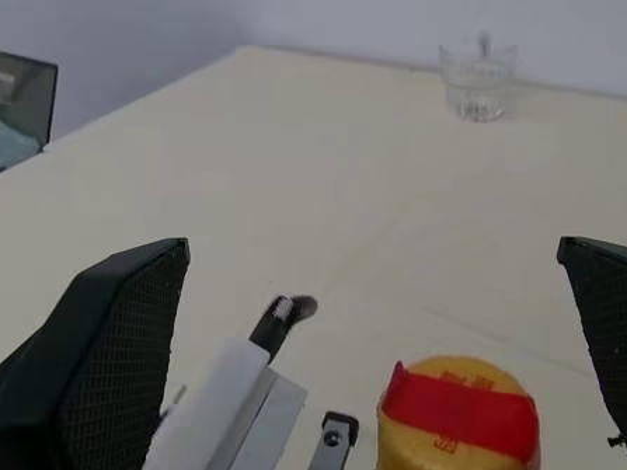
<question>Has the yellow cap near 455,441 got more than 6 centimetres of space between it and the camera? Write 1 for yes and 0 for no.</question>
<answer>1</answer>
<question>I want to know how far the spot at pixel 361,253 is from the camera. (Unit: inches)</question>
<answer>17.8 inches</answer>
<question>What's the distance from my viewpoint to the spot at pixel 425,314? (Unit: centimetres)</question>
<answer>39.0 centimetres</answer>
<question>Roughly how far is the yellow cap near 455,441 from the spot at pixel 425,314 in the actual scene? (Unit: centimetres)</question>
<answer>29.6 centimetres</answer>
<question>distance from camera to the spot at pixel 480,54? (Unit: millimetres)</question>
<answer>594 millimetres</answer>
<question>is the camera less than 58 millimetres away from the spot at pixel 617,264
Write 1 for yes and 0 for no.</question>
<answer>0</answer>
